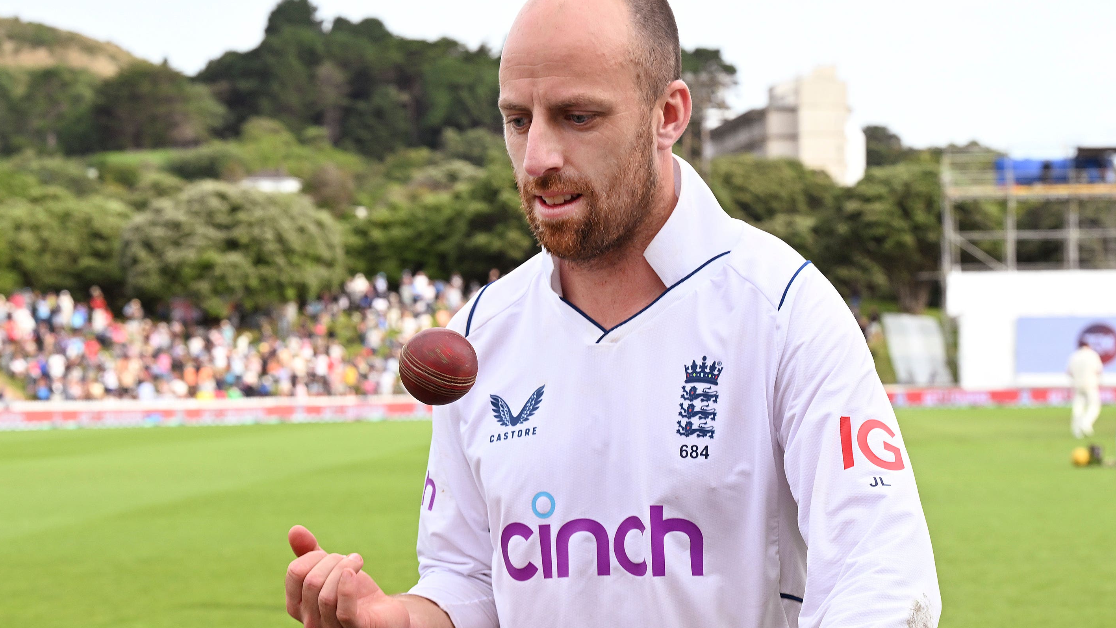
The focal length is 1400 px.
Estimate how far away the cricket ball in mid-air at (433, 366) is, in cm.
242.0
